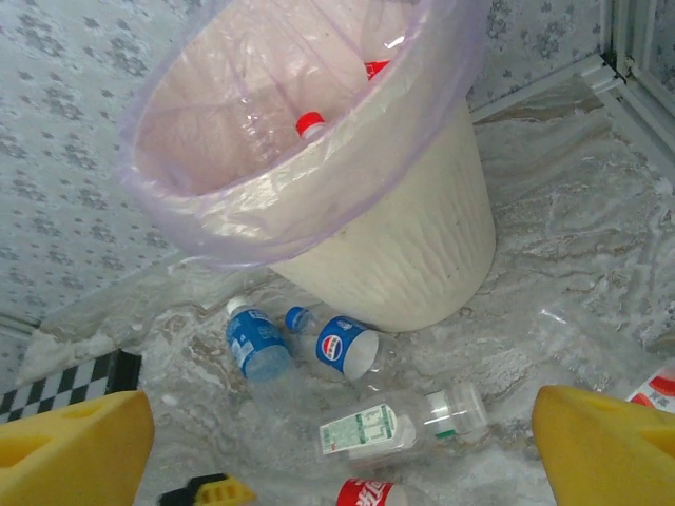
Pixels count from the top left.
Euclidean the spot at pixel x=465, y=399–the spot at pixel x=333, y=114 (millimetres): 316
depth to the spot at pixel x=465, y=399 (millimetres): 367
the spot at pixel x=248, y=50 depth (from camera) (millimetres): 398
the spot at pixel x=201, y=70 depth from viewpoint (millimetres): 380
